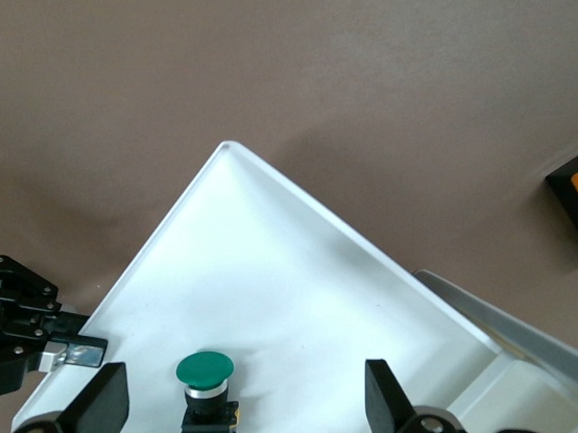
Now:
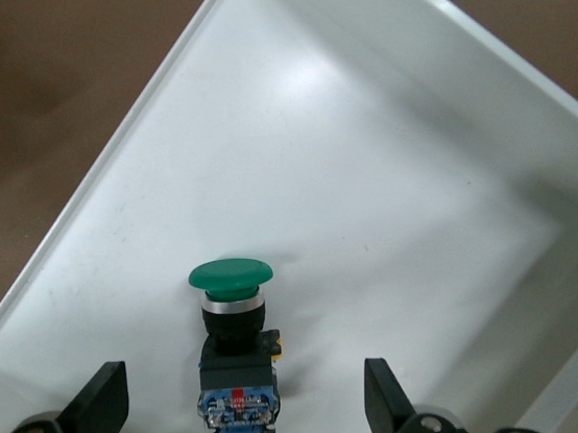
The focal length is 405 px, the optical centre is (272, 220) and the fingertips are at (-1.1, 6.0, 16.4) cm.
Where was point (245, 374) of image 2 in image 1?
out of view
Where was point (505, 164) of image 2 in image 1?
[405, 293]
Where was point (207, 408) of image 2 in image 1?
out of view
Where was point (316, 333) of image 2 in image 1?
[265, 404]
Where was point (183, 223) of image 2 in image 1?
[173, 325]
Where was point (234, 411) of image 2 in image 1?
out of view
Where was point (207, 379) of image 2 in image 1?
out of view
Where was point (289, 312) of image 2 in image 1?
[246, 389]
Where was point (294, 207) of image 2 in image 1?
[252, 317]
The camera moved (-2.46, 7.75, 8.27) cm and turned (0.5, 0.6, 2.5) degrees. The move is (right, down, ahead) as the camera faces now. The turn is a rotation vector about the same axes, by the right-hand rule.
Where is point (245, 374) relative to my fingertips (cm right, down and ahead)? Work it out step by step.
Match in image 1: out of view, so can't triangulate
Depth by eye: about 17.2 cm
Right of the camera = (x - centre x) * depth / focal length = (245 - 272) * 17.2 / 405 = -1.1 cm
Down from the camera = (y - centre y) * depth / focal length = (374 - 220) * 17.2 / 405 = 6.5 cm
From the fingertips = (right, down, depth) - fingertips = (-1.1, 6.5, 17.2) - (-1.1, 6.0, 16.4) = (0.0, 0.5, 0.8) cm
Between the fingers? maybe
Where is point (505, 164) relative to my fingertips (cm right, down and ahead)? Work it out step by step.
Match in image 1: (405, 293)
Lens distortion: small
Corrected for the turn = (405, 293) rotated by (-0.5, -0.6, -2.5) degrees = (404, 291)
Disparity in y = 291 - 164 = 127 px
Pixels from centre = 291 - 220 = 71 px
Depth = (focal length * move down - pixels from centre * move ahead) / disparity = (405 * 7.75 - 71 * 8.27) / 127 = (3138.75 - 587.17) / 127 = 2551.58 / 127 = 20.1 cm
Right of the camera = (x - centre x) * depth / focal length = (505 - 272) * 20.1 / 405 = 11.6 cm
Down from the camera = (y - centre y) * depth / focal length = (164 - 220) * 20.1 / 405 = -2.8 cm
From the fingertips = (right, down, depth) - fingertips = (11.6, -2.8, 20.1) - (-1.1, 6.0, 16.4) = (12.7, -8.8, 3.7) cm
Between the fingers? no
